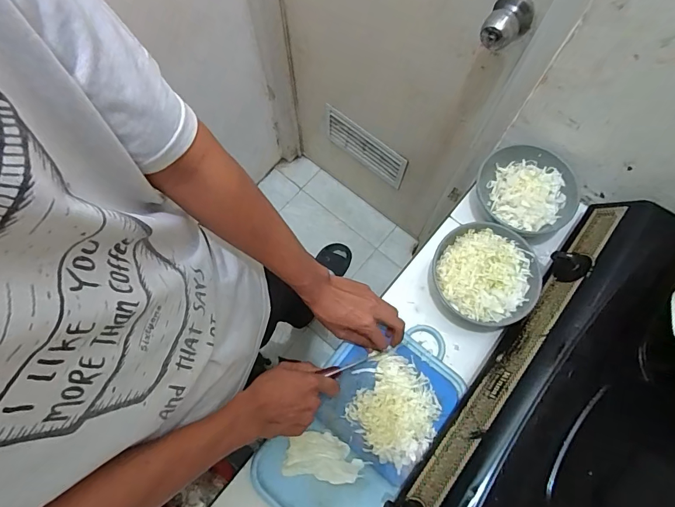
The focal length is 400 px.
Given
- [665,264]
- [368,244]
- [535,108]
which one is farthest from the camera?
[368,244]

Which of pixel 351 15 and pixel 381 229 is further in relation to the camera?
pixel 381 229

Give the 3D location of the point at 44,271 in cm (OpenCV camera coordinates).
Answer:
(-18.9, 1.1, 25.9)

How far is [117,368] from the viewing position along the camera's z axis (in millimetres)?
323

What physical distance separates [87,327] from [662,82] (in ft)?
2.125

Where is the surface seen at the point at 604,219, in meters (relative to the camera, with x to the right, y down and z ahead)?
(0.408, -0.052, 0.614)

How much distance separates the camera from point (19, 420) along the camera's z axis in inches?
9.95

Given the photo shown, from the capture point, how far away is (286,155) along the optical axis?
5.399 ft

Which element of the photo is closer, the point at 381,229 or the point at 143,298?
the point at 143,298

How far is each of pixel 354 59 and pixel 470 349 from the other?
2.648 feet

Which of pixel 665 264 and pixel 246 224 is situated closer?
pixel 246 224

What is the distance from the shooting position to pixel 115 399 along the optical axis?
0.328 m

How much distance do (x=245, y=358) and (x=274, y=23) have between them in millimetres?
942

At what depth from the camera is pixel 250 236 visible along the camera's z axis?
1.439ft

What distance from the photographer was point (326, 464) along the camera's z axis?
0.584 meters

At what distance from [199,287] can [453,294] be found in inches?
14.76

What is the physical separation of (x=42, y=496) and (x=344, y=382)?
0.390m

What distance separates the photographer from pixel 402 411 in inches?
22.56

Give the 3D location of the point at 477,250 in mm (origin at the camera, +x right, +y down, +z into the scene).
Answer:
(216, -4, 621)

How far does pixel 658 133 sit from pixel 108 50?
63.4 centimetres

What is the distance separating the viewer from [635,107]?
52.1 cm

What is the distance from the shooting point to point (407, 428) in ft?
1.843

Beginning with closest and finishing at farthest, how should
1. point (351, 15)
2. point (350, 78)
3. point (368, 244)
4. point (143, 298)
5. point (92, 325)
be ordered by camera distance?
point (92, 325) < point (143, 298) < point (351, 15) < point (350, 78) < point (368, 244)
